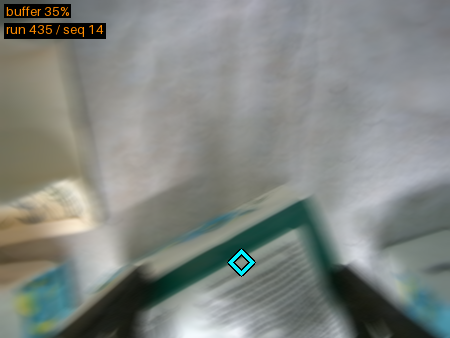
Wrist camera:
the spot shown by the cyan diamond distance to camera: 3 in.
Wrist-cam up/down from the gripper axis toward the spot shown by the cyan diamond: Up.
